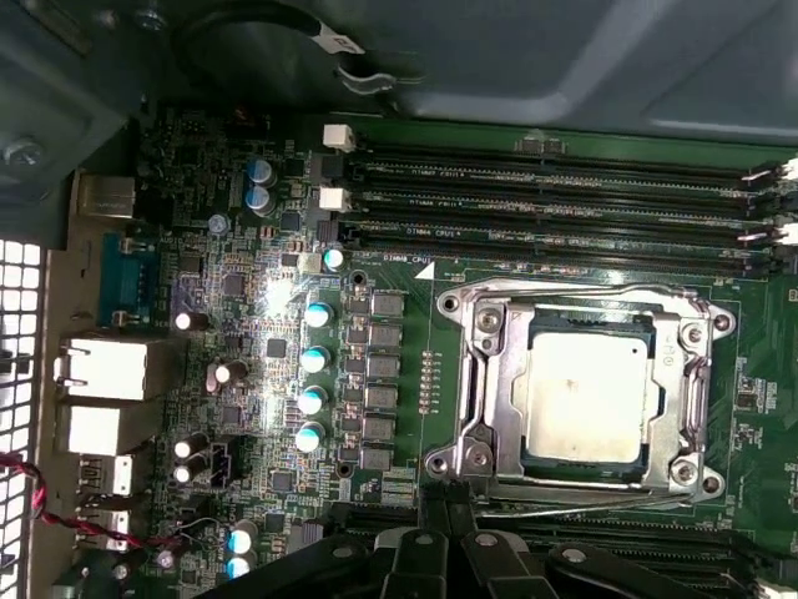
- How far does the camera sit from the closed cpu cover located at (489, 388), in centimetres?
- 16.5 cm
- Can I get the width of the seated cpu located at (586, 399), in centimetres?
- 3.9 cm
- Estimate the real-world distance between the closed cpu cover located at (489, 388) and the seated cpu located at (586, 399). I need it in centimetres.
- 3.2 cm
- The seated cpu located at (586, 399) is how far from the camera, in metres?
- 0.162 m
